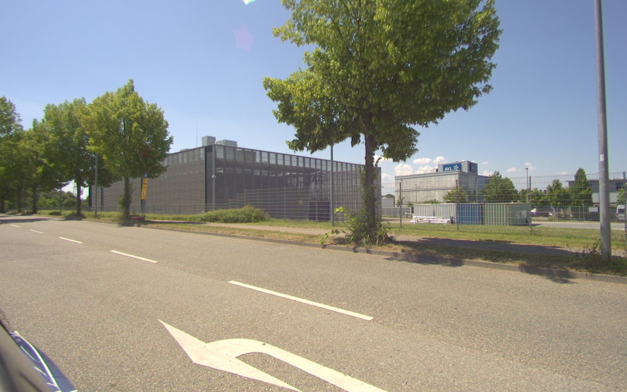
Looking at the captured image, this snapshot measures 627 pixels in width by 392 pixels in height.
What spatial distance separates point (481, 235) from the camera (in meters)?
12.0

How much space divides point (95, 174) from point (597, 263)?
31.8 m

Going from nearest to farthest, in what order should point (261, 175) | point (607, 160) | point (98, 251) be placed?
1. point (607, 160)
2. point (98, 251)
3. point (261, 175)

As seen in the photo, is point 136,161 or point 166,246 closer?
point 166,246

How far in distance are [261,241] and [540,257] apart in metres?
7.76

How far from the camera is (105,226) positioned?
20072mm

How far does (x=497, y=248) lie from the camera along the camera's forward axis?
9.05m

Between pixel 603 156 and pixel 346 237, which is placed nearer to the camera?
pixel 603 156

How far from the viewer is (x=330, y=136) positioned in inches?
404

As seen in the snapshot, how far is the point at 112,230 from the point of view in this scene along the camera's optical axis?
57.5 feet

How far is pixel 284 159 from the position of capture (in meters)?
43.7

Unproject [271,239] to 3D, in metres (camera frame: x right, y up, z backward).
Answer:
(-1.37, -1.36, -11.17)

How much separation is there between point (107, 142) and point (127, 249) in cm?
1257

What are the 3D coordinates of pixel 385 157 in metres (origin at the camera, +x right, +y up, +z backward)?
(2.51, 1.31, -11.93)

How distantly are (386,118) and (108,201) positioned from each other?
5926 cm

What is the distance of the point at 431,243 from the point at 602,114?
4.91 m

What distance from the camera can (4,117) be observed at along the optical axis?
27.8m

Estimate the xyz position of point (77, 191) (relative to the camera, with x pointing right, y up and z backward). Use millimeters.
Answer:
(-19812, 372, -28955)

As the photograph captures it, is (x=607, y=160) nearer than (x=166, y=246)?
Yes

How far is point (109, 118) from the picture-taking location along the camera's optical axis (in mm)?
19741

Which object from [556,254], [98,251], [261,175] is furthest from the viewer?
[261,175]

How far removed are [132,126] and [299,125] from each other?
43.4 ft

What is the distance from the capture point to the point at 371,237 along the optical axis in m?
9.42
